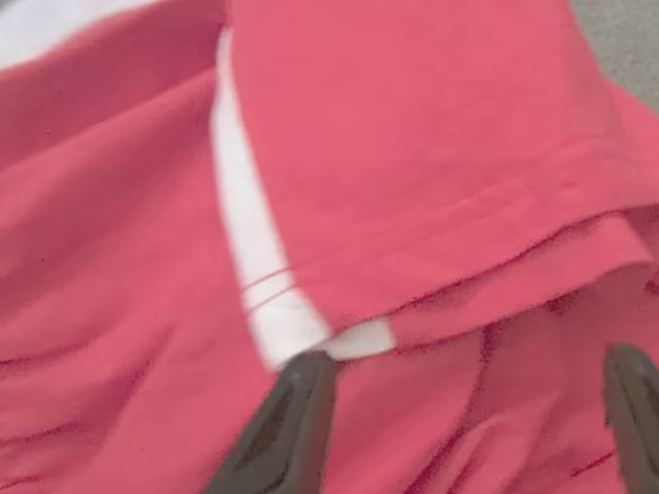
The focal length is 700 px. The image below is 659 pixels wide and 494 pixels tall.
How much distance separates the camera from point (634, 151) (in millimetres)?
171

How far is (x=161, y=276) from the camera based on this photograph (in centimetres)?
17.7

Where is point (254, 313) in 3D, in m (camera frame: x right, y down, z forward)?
(-0.016, 0.015, 0.156)

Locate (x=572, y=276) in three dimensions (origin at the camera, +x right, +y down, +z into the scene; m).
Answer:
(0.054, 0.006, 0.148)

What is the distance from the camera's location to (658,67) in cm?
24.8

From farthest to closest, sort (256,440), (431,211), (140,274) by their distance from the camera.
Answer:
(140,274)
(431,211)
(256,440)

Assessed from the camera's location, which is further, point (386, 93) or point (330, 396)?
point (386, 93)

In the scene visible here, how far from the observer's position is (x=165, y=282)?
17.5cm

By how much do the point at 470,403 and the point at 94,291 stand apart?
94mm

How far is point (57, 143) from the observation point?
191 millimetres

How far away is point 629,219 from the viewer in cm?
16.6

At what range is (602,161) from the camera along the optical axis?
15.4 cm

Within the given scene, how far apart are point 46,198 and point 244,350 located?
0.196 feet

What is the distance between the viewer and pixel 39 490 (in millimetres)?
166

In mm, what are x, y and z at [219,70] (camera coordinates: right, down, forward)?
(-25, -42, 180)

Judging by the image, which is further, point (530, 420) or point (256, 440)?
point (530, 420)

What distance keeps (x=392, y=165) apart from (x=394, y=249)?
20mm

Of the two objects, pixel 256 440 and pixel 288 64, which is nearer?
pixel 256 440

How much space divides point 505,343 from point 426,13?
85 millimetres

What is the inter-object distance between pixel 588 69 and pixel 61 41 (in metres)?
0.129

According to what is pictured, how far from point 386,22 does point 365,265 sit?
64mm

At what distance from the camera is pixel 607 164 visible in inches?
6.06

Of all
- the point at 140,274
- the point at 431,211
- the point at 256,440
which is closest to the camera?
the point at 256,440
